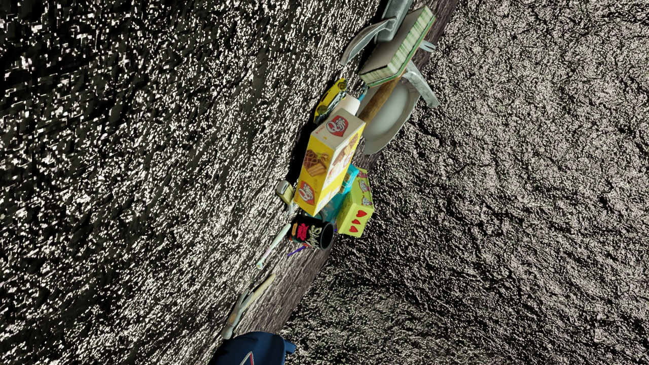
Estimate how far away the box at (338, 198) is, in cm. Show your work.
Opposite edges: (358, 169), (323, 221)
Real span ≈ 19.1 cm
Span in pixels = √((358 - 323)² + (221 - 169)²) = 63 px
Focal length ≈ 470 px
Depth = focal length · real span / span in pixels = 470 · 19.1 / 63 = 142.5 cm
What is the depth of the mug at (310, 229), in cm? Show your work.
Opposite edges: (290, 223), (333, 237)
Real span ≈ 12.9 cm
Span in pixels = √((333 - 290)² + (237 - 223)²) = 45 px
Depth = focal length · real span / span in pixels = 470 · 12.9 / 45 = 134.7 cm
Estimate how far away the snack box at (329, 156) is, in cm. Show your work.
Opposite edges: (346, 110), (304, 211)
Real span ≈ 22.8 cm
Span in pixels = √((346 - 304)² + (211 - 110)²) = 109 px
Depth = focal length · real span / span in pixels = 470 · 22.8 / 109 = 98.3 cm
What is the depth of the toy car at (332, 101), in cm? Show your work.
Opposite edges: (347, 81), (313, 120)
Real span ≈ 10.1 cm
Span in pixels = √((347 - 313)² + (120 - 81)²) = 52 px
Depth = focal length · real span / span in pixels = 470 · 10.1 / 52 = 91.3 cm
